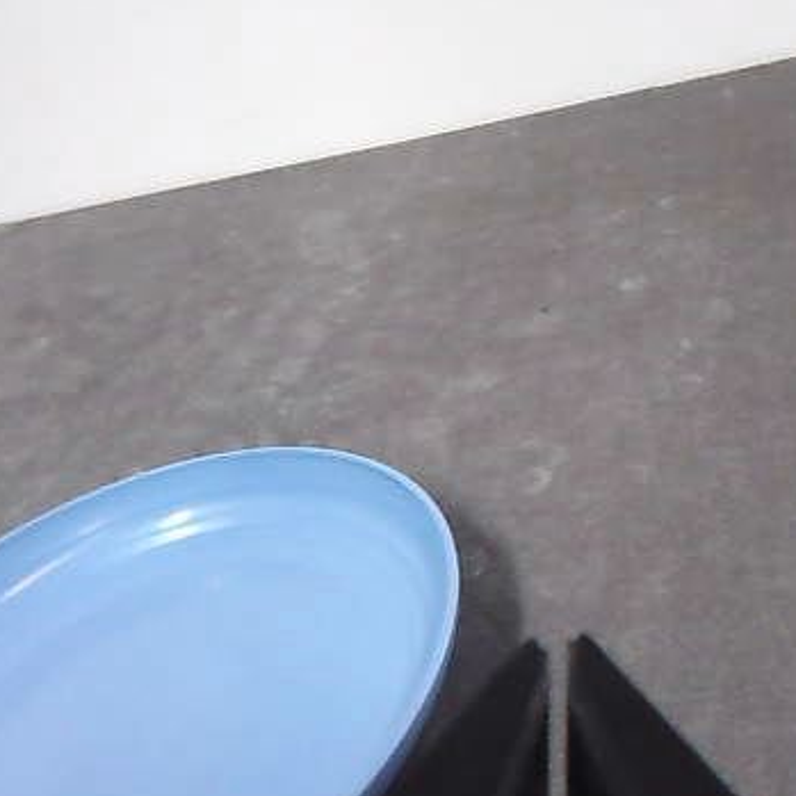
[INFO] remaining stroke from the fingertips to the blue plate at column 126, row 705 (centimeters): 15.2
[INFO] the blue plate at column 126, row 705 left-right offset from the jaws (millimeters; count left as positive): +127
